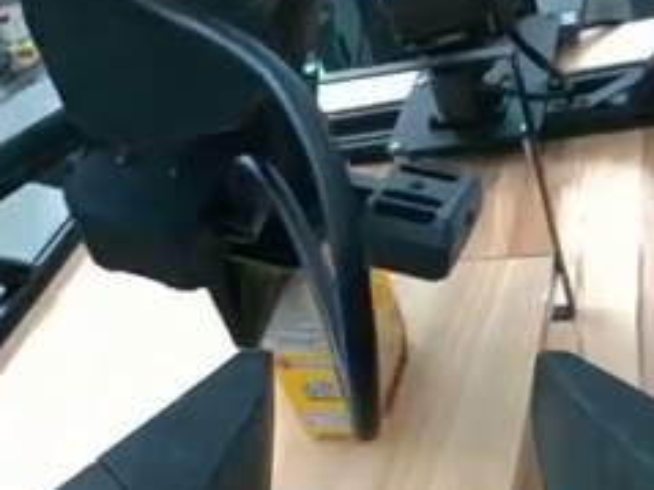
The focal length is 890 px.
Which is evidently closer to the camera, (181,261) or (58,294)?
(181,261)

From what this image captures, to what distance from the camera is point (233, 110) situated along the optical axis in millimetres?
236

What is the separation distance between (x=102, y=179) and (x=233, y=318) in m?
0.110

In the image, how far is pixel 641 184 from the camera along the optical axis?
0.634 meters

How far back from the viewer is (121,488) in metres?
0.070

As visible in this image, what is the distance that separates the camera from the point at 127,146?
0.254m

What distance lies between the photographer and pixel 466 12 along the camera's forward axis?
655 mm

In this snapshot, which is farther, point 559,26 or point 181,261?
point 559,26

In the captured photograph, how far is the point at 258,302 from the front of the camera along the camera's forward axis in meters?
0.373

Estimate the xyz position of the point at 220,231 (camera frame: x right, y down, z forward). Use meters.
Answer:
(-0.035, -0.005, 0.292)

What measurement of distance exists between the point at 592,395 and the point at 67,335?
672 mm

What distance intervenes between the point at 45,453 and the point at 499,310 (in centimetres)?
32.5

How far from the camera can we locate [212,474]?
0.072 metres

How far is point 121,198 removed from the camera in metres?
0.288

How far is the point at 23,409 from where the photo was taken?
0.656m

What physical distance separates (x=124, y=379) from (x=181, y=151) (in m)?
0.397

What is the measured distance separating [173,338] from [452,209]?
0.393m

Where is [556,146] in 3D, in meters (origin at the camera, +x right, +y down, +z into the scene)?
(0.185, -0.079, 0.712)

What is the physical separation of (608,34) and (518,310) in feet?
1.414

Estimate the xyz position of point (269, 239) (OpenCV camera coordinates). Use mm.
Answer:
(-21, -2, 332)
